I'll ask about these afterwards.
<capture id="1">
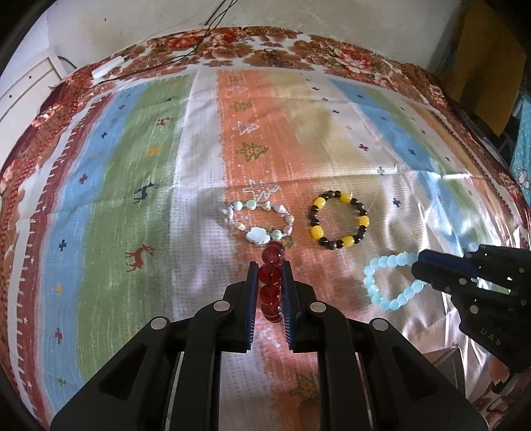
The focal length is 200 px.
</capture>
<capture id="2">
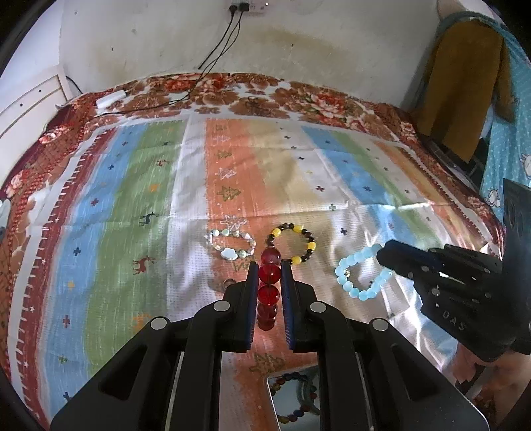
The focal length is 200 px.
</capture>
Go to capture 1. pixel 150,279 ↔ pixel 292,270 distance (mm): 140
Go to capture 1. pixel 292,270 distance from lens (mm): 194
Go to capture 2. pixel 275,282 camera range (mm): 117
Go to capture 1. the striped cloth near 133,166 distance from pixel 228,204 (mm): 158
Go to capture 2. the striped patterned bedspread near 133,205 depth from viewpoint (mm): 300
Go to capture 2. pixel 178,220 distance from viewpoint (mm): 304
